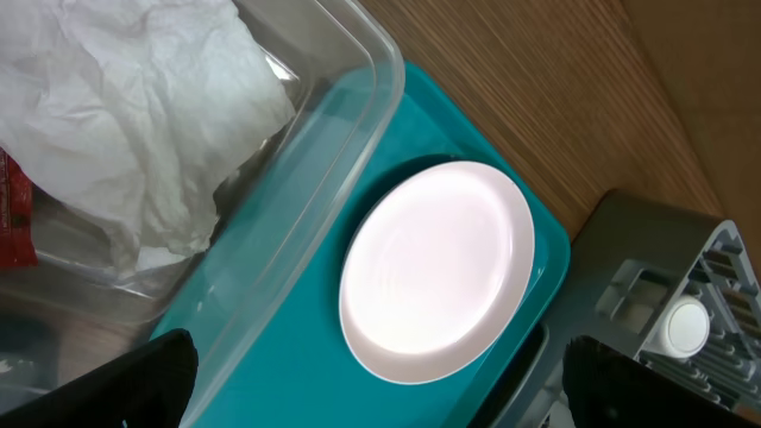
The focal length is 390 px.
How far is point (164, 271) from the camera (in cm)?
22.8
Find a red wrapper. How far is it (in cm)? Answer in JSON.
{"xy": [19, 259], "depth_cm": 15.8}
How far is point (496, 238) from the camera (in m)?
0.340
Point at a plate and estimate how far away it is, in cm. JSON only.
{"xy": [440, 259], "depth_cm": 32.1}
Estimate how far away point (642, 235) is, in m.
0.361
